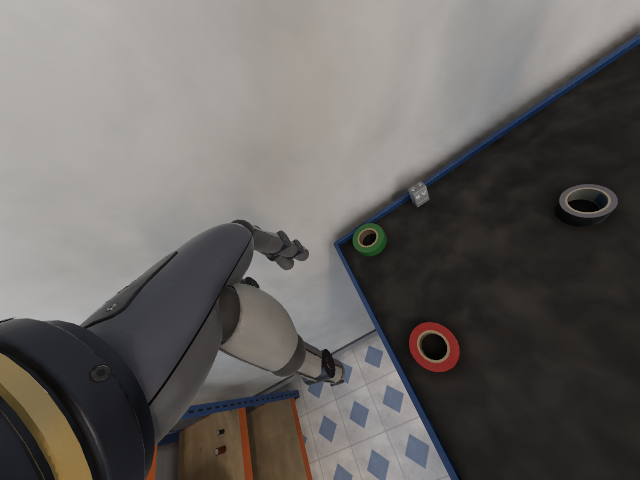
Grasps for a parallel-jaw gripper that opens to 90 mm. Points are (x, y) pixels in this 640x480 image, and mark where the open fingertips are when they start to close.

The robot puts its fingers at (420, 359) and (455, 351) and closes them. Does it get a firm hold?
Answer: No

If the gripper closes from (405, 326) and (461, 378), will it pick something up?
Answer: Yes

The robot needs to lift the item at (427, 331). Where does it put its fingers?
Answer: [[425, 376], [443, 318]]

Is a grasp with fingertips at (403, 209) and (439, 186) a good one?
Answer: Yes

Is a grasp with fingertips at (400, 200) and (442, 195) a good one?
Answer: No

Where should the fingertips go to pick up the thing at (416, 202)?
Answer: [[408, 203], [431, 190]]

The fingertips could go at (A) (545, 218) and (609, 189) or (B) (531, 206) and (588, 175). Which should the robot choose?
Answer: A

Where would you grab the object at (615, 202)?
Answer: [[547, 199], [621, 218]]

